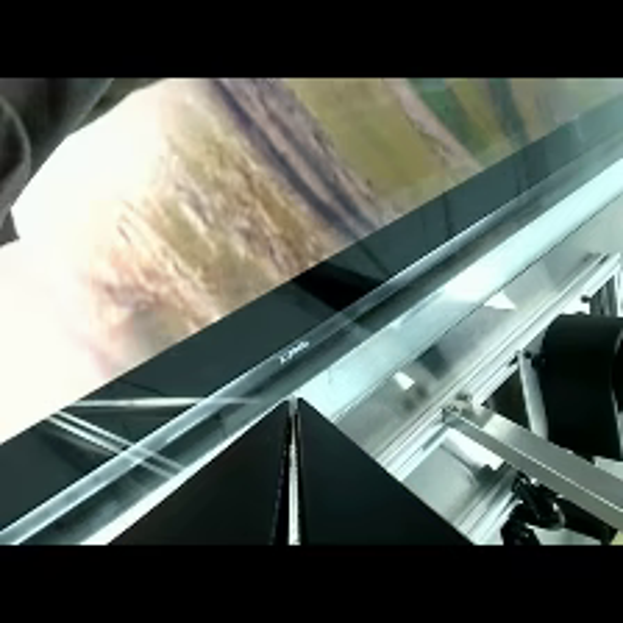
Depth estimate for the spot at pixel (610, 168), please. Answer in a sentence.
The depth at the spot at pixel (610, 168) is 778 mm.
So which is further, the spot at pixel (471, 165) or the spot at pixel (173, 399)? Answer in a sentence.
Depth comparison of the spot at pixel (471, 165) and the spot at pixel (173, 399): the farther is the spot at pixel (471, 165).
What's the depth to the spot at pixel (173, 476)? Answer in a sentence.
Relative to the camera, the spot at pixel (173, 476) sits at a depth of 414 mm.
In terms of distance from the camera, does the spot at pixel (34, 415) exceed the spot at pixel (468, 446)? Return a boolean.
false
